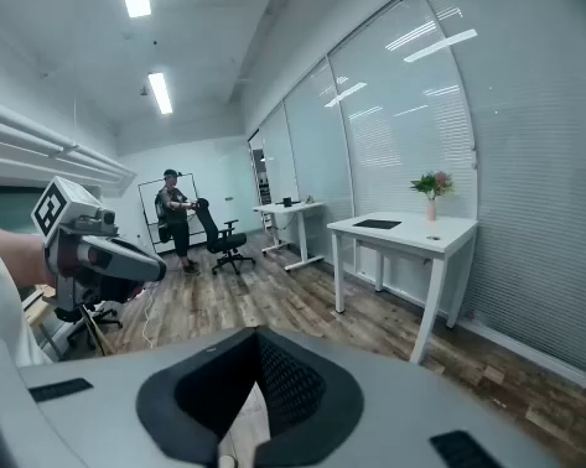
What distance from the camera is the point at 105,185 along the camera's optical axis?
8.787 feet

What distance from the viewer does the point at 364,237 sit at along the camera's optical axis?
1.18 m

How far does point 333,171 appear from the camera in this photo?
215.8 cm

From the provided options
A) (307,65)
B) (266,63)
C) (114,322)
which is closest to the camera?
(114,322)

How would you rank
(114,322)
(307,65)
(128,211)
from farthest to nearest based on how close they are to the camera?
(128,211), (307,65), (114,322)

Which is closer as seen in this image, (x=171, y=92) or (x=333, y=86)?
(x=333, y=86)

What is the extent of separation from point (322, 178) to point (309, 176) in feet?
1.00

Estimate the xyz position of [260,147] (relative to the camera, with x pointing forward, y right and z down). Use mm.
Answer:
(4324, -745, -2124)

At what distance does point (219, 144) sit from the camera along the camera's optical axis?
431.0 cm

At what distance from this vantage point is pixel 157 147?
3.62 meters

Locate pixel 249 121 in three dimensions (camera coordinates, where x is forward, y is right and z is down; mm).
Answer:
(4066, -974, -2731)

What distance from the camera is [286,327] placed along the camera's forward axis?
149.7 cm

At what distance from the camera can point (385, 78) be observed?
1.26 meters

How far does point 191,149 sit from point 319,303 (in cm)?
450.9

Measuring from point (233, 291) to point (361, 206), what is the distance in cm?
174.7

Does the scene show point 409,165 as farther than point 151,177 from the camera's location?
No

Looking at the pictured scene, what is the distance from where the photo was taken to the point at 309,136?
93.65 inches

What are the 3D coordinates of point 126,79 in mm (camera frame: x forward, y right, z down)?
(1914, -2753, -2768)

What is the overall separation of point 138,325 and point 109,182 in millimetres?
3443

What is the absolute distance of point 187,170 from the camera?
13.073ft

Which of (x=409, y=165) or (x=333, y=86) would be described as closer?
(x=409, y=165)

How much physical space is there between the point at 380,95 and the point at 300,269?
2166mm

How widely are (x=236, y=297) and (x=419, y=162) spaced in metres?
2.18
